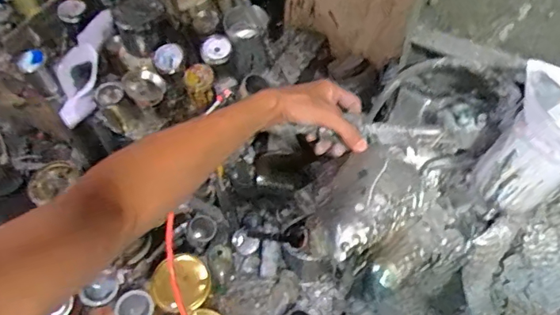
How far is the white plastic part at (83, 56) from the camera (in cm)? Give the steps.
Opposite edges: (99, 12), (73, 128)
Actual size ~ 30.2 cm
Size in the image = sqrt((99 - 73)**2 + (128 - 12)**2) = 119 px
Focal length ~ 470 px
Distance = focal length * actual size / size in the image = 470 * 30.2 / 119 = 119.3 cm
